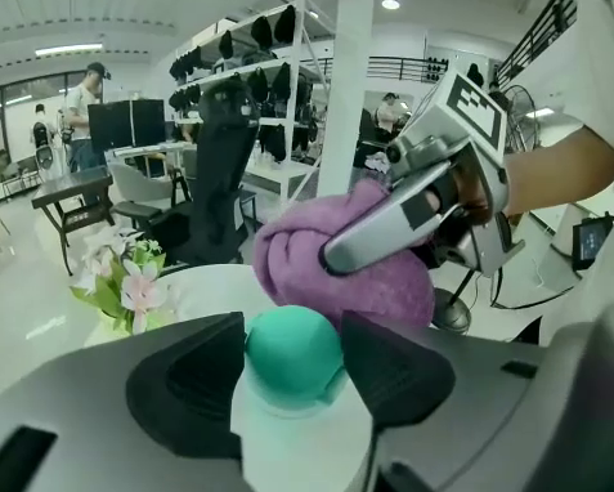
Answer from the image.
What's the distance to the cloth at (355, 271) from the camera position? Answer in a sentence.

Looking through the camera, the cloth at (355, 271) is about 0.128 m away.

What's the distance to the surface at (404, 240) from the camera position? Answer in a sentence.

Looking through the camera, the surface at (404, 240) is about 0.116 m away.

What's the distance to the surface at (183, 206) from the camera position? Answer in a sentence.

Looking through the camera, the surface at (183, 206) is about 1.081 m away.

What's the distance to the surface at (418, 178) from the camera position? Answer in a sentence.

Looking through the camera, the surface at (418, 178) is about 0.122 m away.

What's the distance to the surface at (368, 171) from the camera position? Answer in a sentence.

Looking through the camera, the surface at (368, 171) is about 1.786 m away.

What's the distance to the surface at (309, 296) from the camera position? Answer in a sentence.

Looking through the camera, the surface at (309, 296) is about 0.137 m away.

